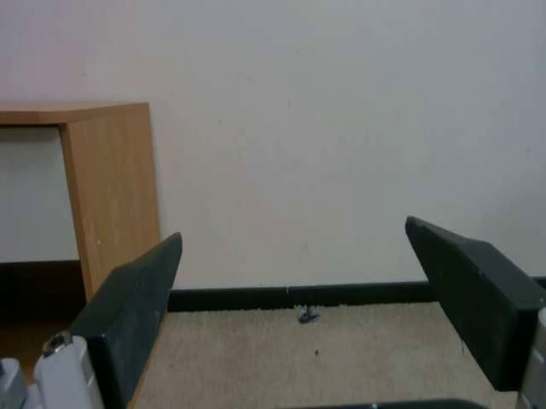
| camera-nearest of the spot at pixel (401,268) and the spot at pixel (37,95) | the spot at pixel (37,95) |
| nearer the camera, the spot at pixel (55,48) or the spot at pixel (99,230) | the spot at pixel (99,230) |
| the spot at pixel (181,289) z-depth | 0.806m |
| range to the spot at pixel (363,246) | 0.809m |
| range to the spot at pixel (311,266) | 0.814m |
